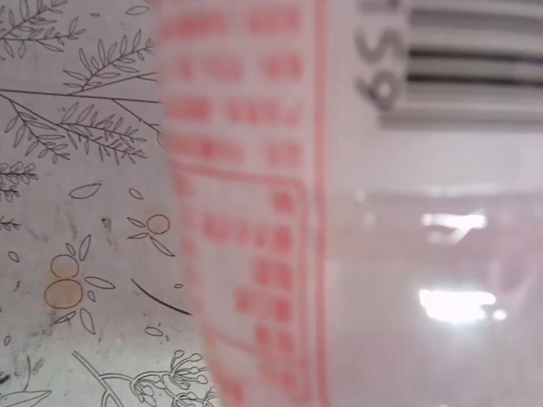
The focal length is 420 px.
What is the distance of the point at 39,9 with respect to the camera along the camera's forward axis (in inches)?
8.12

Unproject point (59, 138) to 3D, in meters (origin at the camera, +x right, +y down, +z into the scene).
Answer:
(-0.081, -0.023, 0.198)

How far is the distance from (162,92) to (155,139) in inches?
0.77

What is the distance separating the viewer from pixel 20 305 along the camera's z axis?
186 millimetres

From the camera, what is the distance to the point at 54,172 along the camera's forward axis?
0.195m

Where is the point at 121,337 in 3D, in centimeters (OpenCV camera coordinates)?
(-5.8, 5.2, 18.6)

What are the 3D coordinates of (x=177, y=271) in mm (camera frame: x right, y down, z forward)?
(-37, 28, 191)

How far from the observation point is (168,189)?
19.7 centimetres

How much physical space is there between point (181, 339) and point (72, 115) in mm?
96

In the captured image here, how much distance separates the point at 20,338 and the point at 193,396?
0.066 m

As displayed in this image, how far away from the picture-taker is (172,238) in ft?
0.635

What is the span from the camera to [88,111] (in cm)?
20.0

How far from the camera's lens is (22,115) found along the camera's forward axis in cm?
19.9

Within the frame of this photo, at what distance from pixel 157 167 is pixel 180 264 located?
4.0 centimetres

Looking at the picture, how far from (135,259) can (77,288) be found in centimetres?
2.3

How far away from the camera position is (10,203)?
193mm

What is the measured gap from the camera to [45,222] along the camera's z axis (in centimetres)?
19.2
